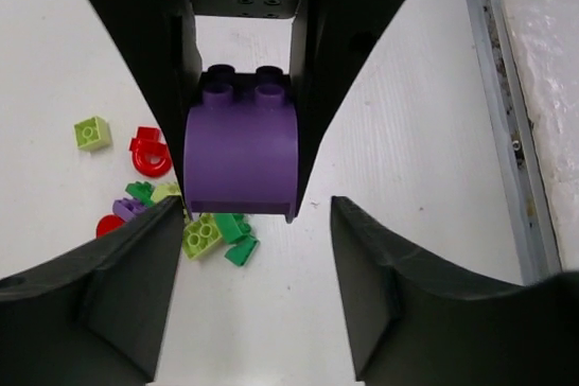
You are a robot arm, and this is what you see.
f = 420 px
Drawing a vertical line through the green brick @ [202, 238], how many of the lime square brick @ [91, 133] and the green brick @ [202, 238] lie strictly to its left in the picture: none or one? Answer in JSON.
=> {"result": "one"}
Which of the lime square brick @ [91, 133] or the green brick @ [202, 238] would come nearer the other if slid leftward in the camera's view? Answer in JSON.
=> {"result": "the green brick"}
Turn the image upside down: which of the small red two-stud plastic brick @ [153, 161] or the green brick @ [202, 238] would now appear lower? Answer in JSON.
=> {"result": "the small red two-stud plastic brick"}
